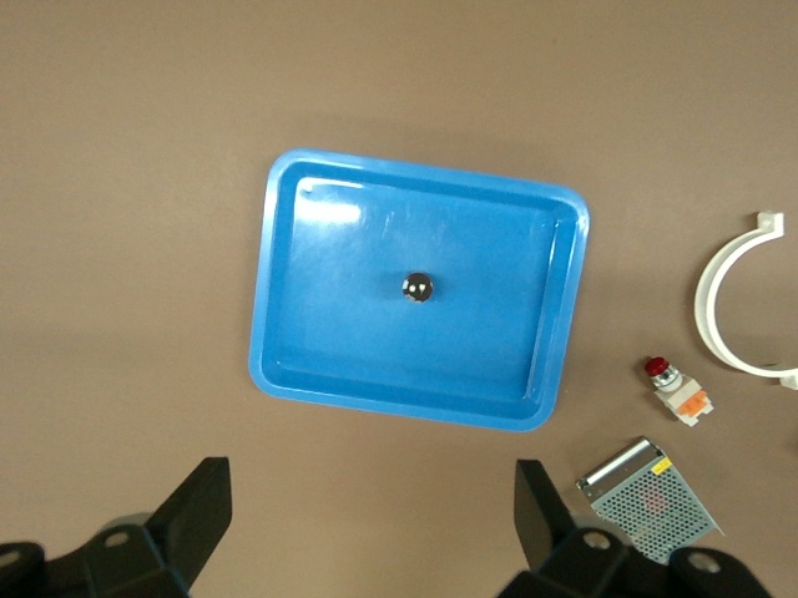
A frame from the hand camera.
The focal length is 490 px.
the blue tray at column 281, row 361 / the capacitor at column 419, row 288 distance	7.3 in
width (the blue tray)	13.2 in
